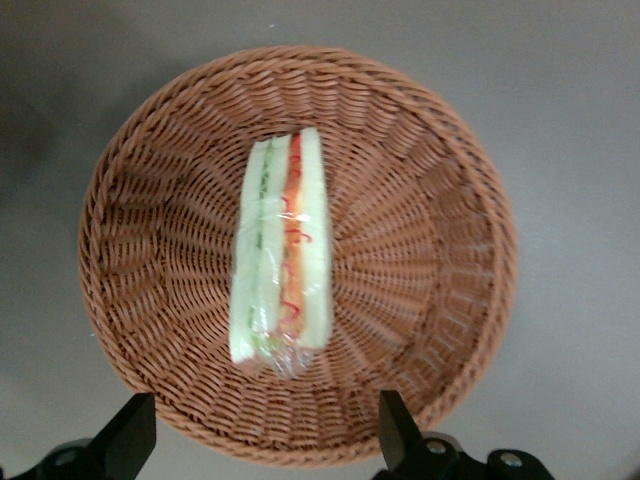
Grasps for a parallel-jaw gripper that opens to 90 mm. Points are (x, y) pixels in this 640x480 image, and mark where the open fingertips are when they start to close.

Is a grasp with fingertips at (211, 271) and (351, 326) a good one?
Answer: Yes

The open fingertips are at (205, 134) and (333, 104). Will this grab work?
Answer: No

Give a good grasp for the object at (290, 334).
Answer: [[218, 283], [346, 281]]

